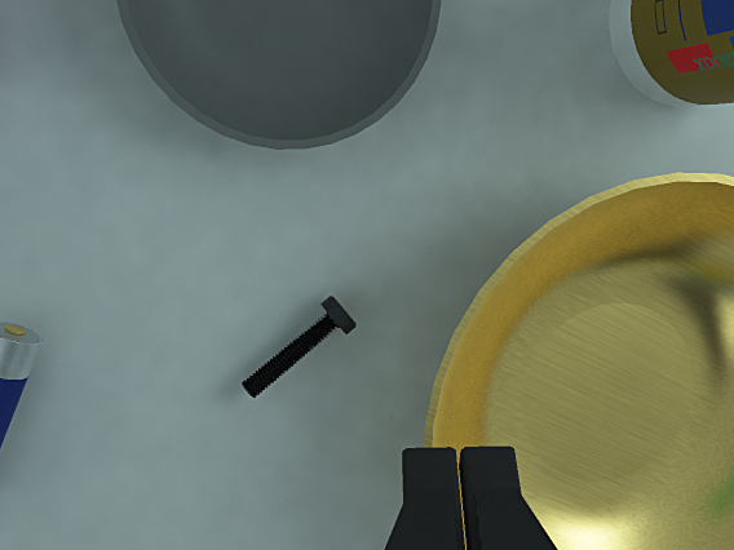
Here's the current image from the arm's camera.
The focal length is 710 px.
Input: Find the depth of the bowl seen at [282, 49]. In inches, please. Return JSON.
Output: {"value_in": 9.8}
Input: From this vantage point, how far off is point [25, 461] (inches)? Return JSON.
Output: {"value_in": 10.2}
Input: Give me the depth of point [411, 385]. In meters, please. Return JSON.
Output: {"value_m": 0.283}
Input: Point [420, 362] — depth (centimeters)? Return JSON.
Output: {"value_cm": 28.3}
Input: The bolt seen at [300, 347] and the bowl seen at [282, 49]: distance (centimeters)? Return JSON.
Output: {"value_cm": 10.6}
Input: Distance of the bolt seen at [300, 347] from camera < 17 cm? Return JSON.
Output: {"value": false}
